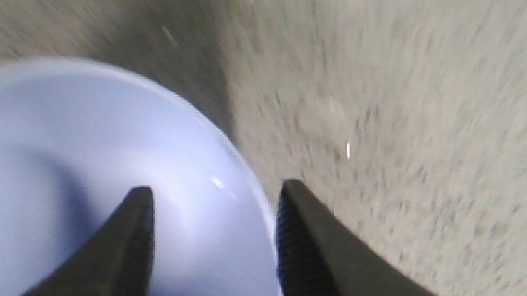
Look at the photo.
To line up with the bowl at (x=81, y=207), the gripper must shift left.
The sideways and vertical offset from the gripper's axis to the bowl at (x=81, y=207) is 6.7 centimetres left and 6.5 centimetres down.
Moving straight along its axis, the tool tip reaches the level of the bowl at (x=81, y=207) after 10.0 centimetres.
